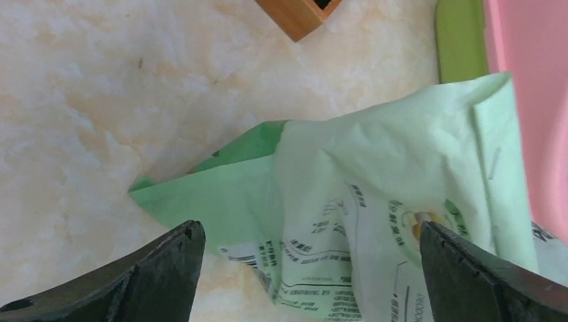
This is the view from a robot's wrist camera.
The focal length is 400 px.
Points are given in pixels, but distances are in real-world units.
<question>From the spot at pixel [237, 34], how far is the spot at pixel [555, 9]?</question>
<answer>about 26.4 cm</answer>
<question>What's the spatial distance between the spot at pixel [134, 77] and the spot at pixel [142, 176]?</question>
<answer>about 7.1 cm</answer>
<question>In three-dimensional space, how far apart are the spot at pixel [386, 66] and the spot at pixel [317, 16]?</question>
<answer>about 12.1 cm</answer>
<question>How far back from the lens is the spot at pixel [317, 16]?</question>
<answer>about 31.3 cm</answer>
<question>How far from the camera would you say the spot at pixel [134, 77] is?</question>
<answer>about 29.4 cm</answer>
<question>Distance of the spot at pixel [237, 34] from the lens?</question>
<answer>about 33.3 cm</answer>
<question>Depth order question: does the spot at pixel [142, 176] come after the spot at pixel [386, 66] going away from the camera?</question>
<answer>no</answer>
<question>How far back from the lens is the spot at pixel [209, 47]?</question>
<answer>about 32.1 cm</answer>
